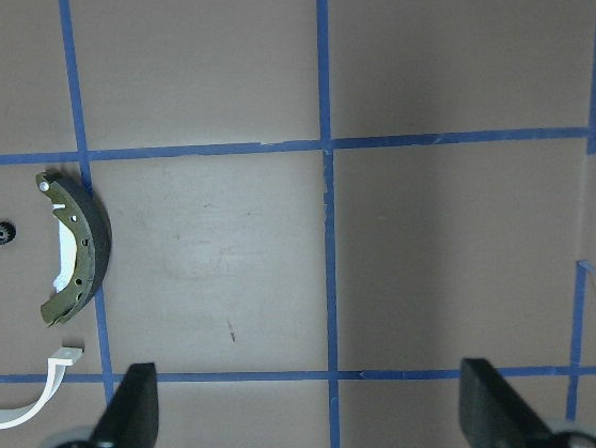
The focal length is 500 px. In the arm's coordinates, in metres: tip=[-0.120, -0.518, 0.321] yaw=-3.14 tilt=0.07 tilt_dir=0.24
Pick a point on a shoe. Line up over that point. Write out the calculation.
Shoe: at (82, 257)
Where the gripper would land: (303, 208)
Error right in the picture ≈ -0.217 m
Error up in the picture ≈ -0.043 m
Picture right, in the arm's axes = (cos(yaw), sin(yaw)) = (cos(-3.14), sin(-3.14)) = (-1.000, -0.002)
Picture up, in the arm's axes = (-sin(yaw), cos(yaw)) = (0.002, -1.000)
Move = error right × picture right + error up × picture up = -0.217 × (-1.000, -0.002) + (-0.043) × (0.002, -1.000) = (0.217, 0.043) m
Target = tip + move = (-0.120, -0.518) + (0.217, 0.043) = (0.097, -0.475) m
Length of the move = √(0.217² + 0.043²) = 0.221 m
Lined up before moving (within 0.02 m)? 0.221 ≥ 0.02, so no
